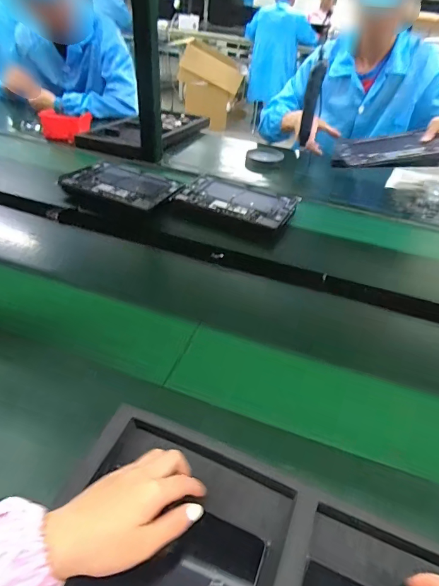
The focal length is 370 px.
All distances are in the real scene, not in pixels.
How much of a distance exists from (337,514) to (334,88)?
1120mm

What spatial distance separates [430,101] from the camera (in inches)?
40.08

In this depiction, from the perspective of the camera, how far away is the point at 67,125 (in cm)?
103.5

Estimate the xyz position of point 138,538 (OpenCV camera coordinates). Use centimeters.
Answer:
(-6.3, 19.0, 29.0)

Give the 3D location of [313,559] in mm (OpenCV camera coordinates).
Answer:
(86, 243, 342)

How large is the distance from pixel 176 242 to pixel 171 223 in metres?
0.057

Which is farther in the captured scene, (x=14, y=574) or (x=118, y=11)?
(x=118, y=11)

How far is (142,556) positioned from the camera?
28.8cm

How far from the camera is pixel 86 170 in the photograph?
34.35 inches

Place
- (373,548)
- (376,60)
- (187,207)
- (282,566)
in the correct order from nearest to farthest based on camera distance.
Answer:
1. (282,566)
2. (373,548)
3. (187,207)
4. (376,60)

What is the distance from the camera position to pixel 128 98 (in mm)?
1242

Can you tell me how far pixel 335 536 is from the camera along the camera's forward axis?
1.179ft

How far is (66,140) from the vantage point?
41.29 inches

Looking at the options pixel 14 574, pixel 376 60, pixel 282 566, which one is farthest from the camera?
pixel 376 60

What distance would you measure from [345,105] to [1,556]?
4.031 feet

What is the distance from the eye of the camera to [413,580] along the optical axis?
30.9cm

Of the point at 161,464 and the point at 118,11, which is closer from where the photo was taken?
the point at 161,464

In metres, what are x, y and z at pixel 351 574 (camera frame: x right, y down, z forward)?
(0.118, 0.253, 0.336)

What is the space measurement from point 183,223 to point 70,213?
0.794ft

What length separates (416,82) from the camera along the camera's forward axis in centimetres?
102.4

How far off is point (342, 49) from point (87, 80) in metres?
0.820

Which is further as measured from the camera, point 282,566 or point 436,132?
point 436,132

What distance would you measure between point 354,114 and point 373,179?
0.211m
